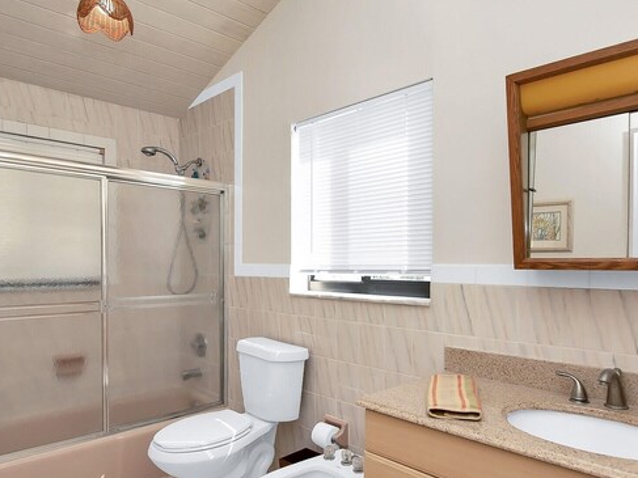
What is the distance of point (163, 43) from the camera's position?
109 inches

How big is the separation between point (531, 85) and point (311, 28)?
1361 mm

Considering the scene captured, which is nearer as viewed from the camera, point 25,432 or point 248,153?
point 25,432

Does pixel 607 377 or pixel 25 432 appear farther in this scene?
pixel 25 432

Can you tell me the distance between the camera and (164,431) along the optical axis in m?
2.04

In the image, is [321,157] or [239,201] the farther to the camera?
[239,201]

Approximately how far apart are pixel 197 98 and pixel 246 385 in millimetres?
2075

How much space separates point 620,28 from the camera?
4.34 feet

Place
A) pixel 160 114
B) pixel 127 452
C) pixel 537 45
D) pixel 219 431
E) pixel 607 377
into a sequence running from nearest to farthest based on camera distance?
pixel 607 377
pixel 537 45
pixel 219 431
pixel 127 452
pixel 160 114

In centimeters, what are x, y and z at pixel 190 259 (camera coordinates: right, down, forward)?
(-81, 13, 287)

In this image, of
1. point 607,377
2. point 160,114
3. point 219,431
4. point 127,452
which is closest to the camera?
point 607,377

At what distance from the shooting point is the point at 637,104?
1.25 m

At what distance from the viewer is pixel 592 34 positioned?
138cm

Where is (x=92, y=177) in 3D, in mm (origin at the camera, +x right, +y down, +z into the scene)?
(-1203, -327, 2464)

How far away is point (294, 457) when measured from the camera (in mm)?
2241

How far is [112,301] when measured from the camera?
253 cm

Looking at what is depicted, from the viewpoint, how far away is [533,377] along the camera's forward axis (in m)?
1.47

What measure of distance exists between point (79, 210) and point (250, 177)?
37.2 inches

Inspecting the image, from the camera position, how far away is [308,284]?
2.50m

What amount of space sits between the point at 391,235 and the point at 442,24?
906mm

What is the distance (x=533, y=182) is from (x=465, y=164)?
296mm

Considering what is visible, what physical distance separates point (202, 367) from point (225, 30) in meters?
2.11

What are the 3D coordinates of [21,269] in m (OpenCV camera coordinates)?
(-1.42, 0.15, 2.23)
